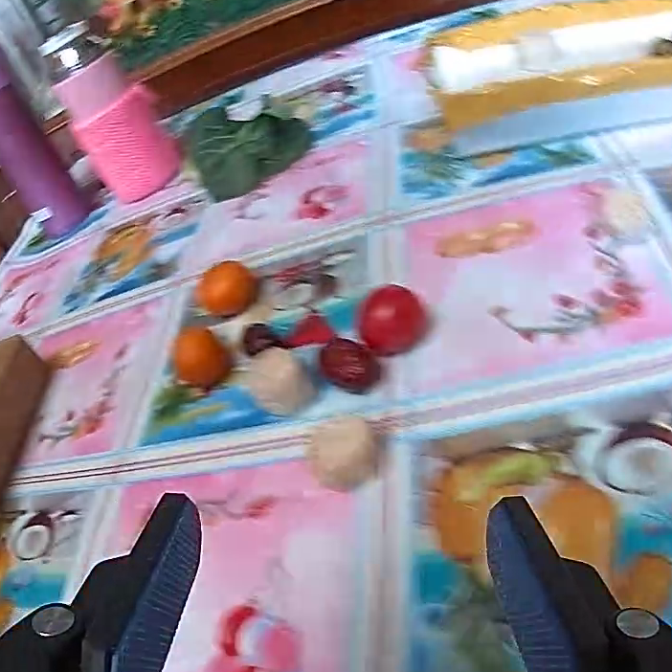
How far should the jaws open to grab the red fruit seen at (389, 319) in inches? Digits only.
1.2
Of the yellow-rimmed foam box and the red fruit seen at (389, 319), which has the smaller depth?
red fruit
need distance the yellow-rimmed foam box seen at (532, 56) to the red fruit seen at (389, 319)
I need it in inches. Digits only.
12.5
